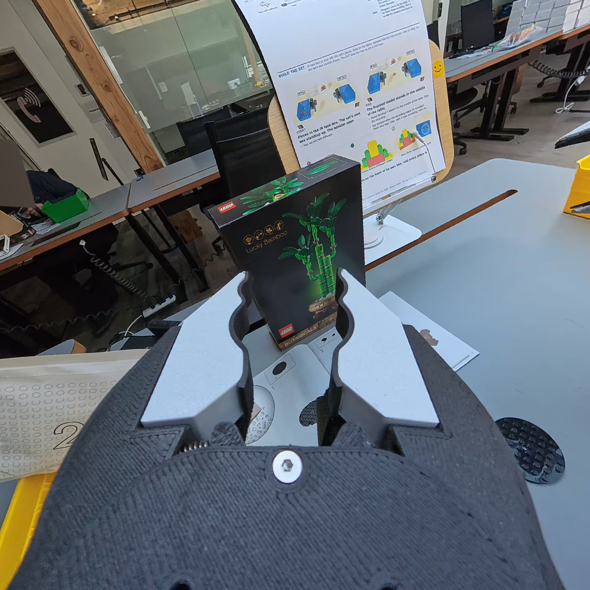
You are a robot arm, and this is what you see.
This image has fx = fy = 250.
more remote of the black round studded plate at column 531, row 450 and the yellow bin at column 579, row 191: yellow bin
distance camera to the grey table at column 510, row 287 (millimetres): 429
the spot at pixel column 530, row 517 camera depth (millimetres): 46
the spot at pixel column 348, row 183 distance from lens (millimetres): 312
depth at the printed task sheet at column 357, row 96 (millimetres): 412
range the black set box at column 296, row 242 to the printed task sheet at column 357, row 96 (millimetres): 293
the spot at pixel column 398, row 33 depth value (millimetres): 401
